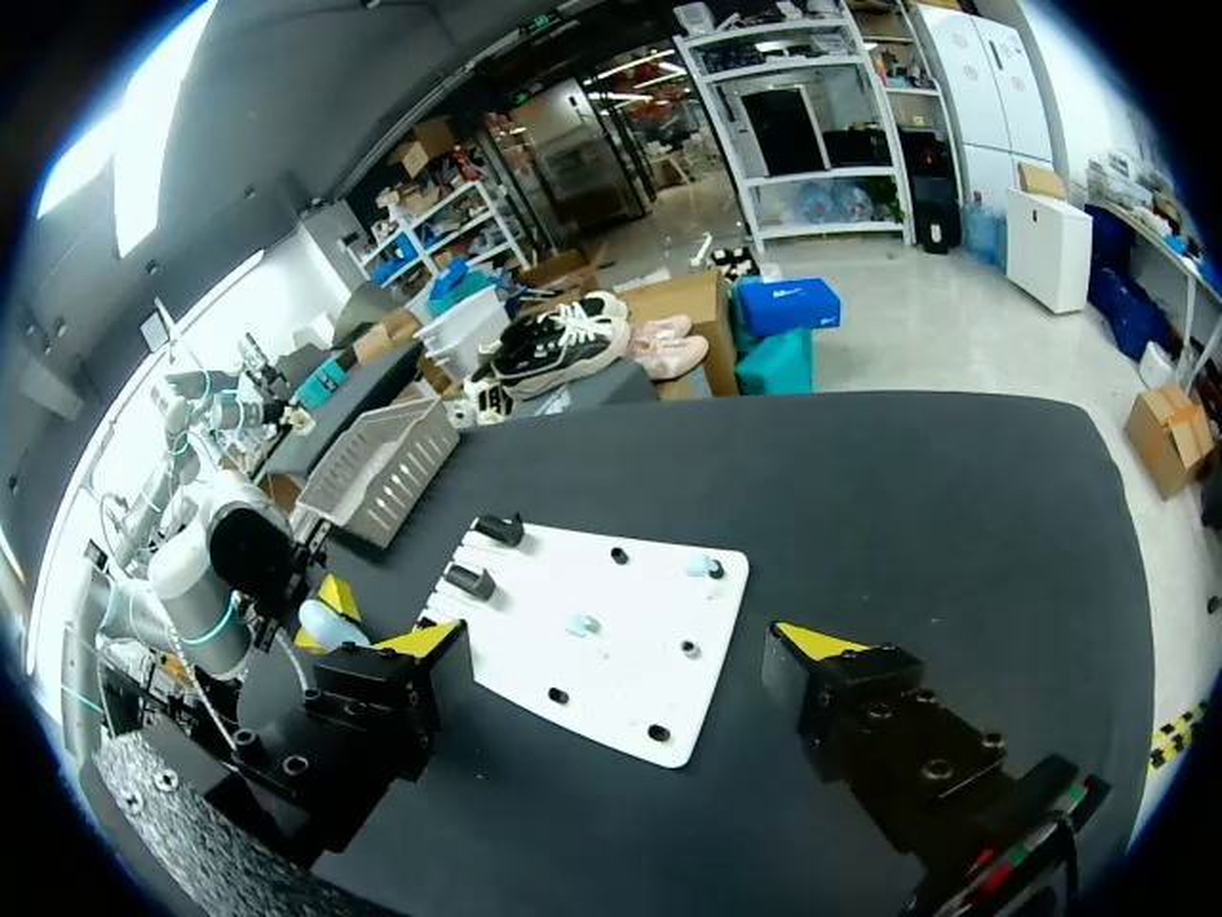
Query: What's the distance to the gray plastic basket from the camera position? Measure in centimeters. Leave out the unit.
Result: 46.9
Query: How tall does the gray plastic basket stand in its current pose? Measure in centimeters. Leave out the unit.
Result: 8.1
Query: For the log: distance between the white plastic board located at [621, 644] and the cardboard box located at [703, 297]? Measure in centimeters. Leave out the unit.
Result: 111.6
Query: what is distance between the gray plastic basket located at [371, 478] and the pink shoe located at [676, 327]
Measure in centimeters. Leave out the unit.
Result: 80.2
